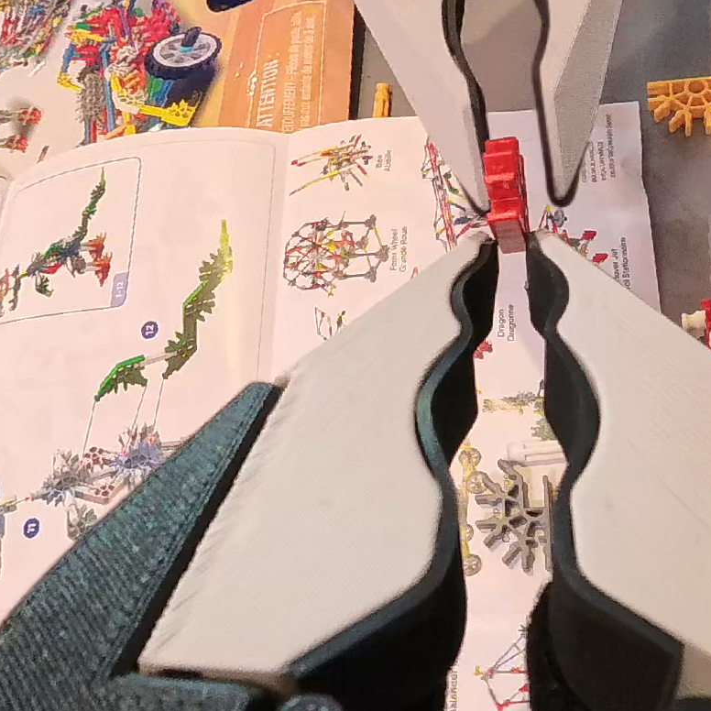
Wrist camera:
What depth would a depth sensor at the camera report for the yellow connector @ (696, 100)? Report lengths in cm.
Estimated at 25.9 cm.

Which is nearer to us in this shot, pixel (239, 650) or pixel (420, 324)?
Pixel (239, 650) is closer to the camera.

how far away is pixel (432, 655) from the camera in this shot
Report lengths in cm.
Estimated at 7.4 cm.

distance from camera to pixel (367, 475)? Report lengths in cm.
Maybe 8.4 cm.

How far from the yellow connector @ (696, 100) is pixel (628, 511)? Report lengths in cm.
That's roughly 24.2 cm.

In this image, is pixel (89, 443) over 10 cm away from the camera?
Yep

Measure how far pixel (89, 443) and pixel (432, 655) are from each other. Report lengths in cm.
It's about 24.9 cm.

